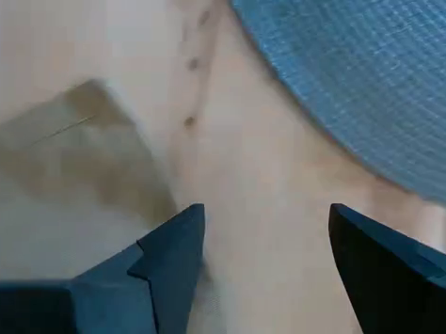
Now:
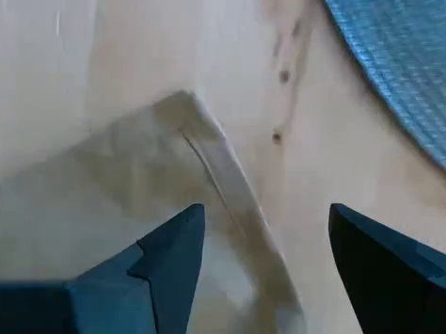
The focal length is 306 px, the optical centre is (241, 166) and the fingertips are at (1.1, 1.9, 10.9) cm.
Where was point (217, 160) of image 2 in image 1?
[131, 147]
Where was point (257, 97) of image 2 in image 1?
[167, 84]
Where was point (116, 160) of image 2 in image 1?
[28, 150]
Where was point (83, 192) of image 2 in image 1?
out of view
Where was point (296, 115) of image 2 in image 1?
[207, 100]
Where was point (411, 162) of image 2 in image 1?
[316, 144]
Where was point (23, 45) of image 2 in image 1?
out of view
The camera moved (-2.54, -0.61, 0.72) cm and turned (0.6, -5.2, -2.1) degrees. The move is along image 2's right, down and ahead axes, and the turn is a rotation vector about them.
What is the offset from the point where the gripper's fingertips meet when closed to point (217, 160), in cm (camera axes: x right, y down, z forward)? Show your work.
Match in image 1: (131, 147)
Lens distortion: small
Corrected for the turn = (131, 147) rotated by (-0.6, 5.2, 2.1) degrees = (162, 147)
Shift in x = 162 − 217 = -55 px
Pixels from centre = 162 − 241 = -79 px
Depth = (focal length × move right − pixels from centre × move ahead) / shift = (306 × (-2.54) − (-79) × 0.72) / (-55) = (-777.24 − (-56.88)) / (-55) = -720.36 / (-55) = 13.1 cm
Right of the camera = (x − centre x) × depth / focal length = (217 − 241) × 13.1 / 306 = -1.0 cm
Down from the camera = (y − centre y) × depth / focal length = (160 − 166) × 13.1 / 306 = -0.3 cm
Offset = (right, down, depth) − fingertips = (-1.0, -0.3, 13.1) − (1.1, 1.9, 10.9) = (-2.1, -2.2, 2.2) cm
Between the fingers? no
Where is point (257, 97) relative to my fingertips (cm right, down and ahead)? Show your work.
Match in image 1: (167, 84)
Lens distortion: small
Corrected for the turn = (167, 84) rotated by (-0.6, 5.2, 2.1) degrees = (199, 87)
Shift in x = 199 − 257 = -58 px
Pixels from centre = 199 − 241 = -42 px
Depth = (focal length × move right − pixels from centre × move ahead) / shift = (306 × (-2.54) − (-42) × 0.72) / (-58) = (-777.24 − (-30.24)) / (-58) = -747 / (-58) = 12.9 cm
Right of the camera = (x − centre x) × depth / focal length = (257 − 241) × 12.9 / 306 = 0.7 cm
Down from the camera = (y − centre y) × depth / focal length = (97 − 166) × 12.9 / 306 = -2.9 cm
Offset = (right, down, depth) − fingertips = (0.7, -2.9, 12.9) − (1.1, 1.9, 10.9) = (-0.4, -4.8, 2.0) cm
Between the fingers? no
